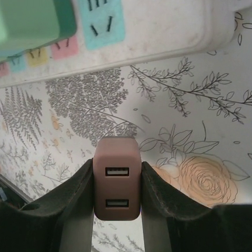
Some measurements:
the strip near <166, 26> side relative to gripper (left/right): Right
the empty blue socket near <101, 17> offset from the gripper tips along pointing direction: 4.9 cm
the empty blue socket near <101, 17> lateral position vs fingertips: 0.9 cm left
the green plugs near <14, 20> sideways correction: 5.2 cm left
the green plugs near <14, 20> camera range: 11.4 cm
